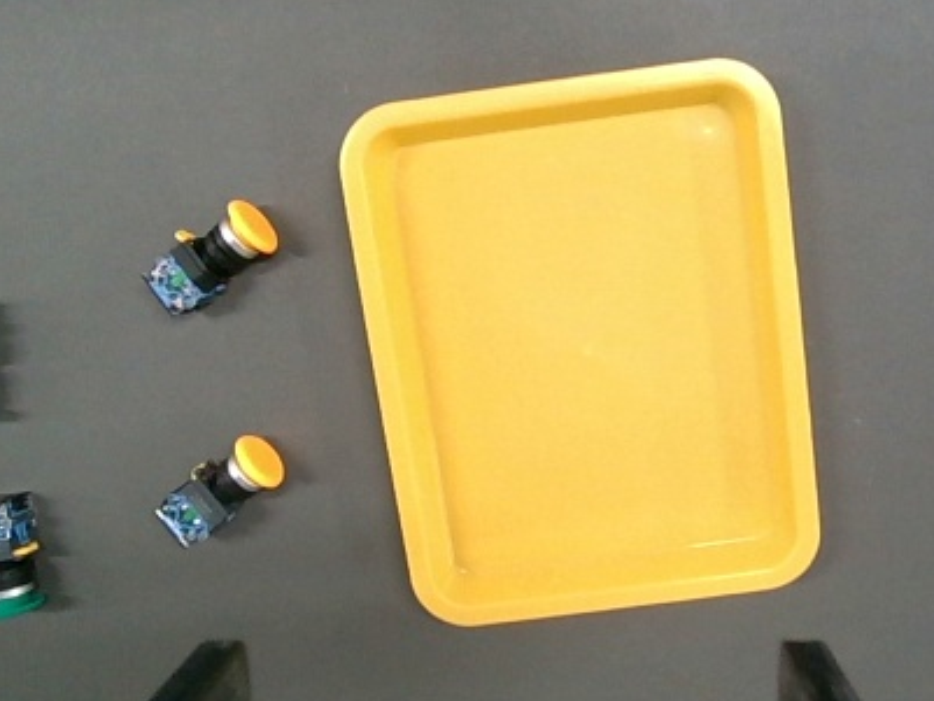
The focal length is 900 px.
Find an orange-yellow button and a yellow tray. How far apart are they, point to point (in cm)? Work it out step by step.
Orange-yellow button: pixel (257, 457), depth ≈ 58.2 cm
Yellow tray: pixel (578, 271), depth ≈ 57.8 cm
Difference across the image ≈ 24.0 cm
Depth difference = 58.2 − 57.8 = 0.4 cm
Total distance = √(difference across the image² + depth difference²) = √(24.0² + 0.4²) = 24.0 cm
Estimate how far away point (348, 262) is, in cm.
58.2
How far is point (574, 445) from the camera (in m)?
0.596
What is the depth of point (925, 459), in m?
0.599
